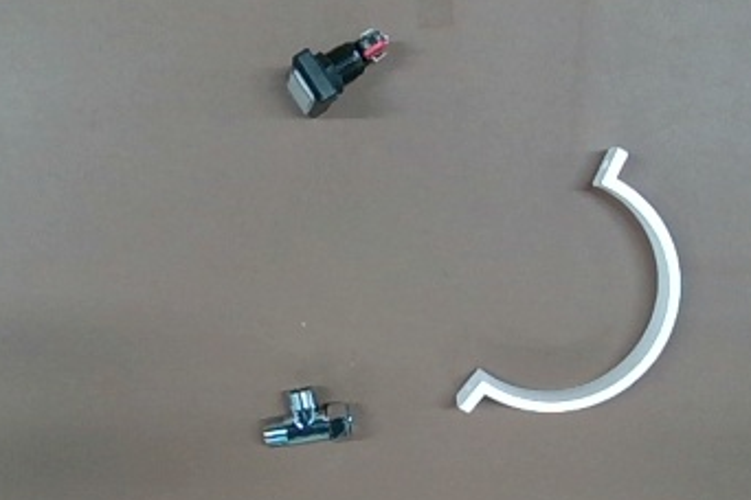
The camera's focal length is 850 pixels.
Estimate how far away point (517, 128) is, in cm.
54.9
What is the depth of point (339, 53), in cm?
52.7
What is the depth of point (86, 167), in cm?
56.5
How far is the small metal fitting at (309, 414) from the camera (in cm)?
59.8
